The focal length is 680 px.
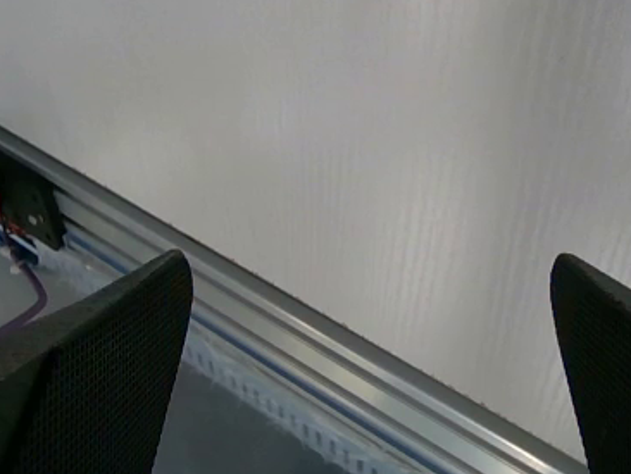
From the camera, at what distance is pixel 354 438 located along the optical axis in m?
0.432

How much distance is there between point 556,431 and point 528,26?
19.2 cm

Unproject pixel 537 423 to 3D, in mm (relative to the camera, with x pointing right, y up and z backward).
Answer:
(103, -86, -311)

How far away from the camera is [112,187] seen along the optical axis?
17.58 inches

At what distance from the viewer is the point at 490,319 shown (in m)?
0.290

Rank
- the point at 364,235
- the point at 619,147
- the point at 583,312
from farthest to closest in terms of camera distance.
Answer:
the point at 364,235 > the point at 619,147 > the point at 583,312

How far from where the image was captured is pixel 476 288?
284 millimetres

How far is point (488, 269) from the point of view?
27.3cm

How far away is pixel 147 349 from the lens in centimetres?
12.6

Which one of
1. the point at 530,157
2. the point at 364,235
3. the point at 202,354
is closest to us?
the point at 530,157

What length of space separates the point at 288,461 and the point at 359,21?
0.372 m

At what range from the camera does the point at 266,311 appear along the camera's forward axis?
411 millimetres

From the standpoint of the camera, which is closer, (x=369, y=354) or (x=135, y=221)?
(x=369, y=354)

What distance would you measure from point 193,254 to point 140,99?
0.355 feet

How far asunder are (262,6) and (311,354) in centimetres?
21.5

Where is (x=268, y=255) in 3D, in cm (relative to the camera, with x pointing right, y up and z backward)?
(-2.5, -1.0, -37.5)

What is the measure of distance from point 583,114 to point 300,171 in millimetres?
142

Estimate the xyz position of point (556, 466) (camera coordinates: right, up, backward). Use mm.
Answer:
(115, -109, -321)

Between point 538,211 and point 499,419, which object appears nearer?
point 538,211

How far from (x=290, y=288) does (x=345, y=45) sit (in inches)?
6.47

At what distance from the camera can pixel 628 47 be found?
18.4 cm

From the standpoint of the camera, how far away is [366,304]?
342mm

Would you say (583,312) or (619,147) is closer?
(583,312)
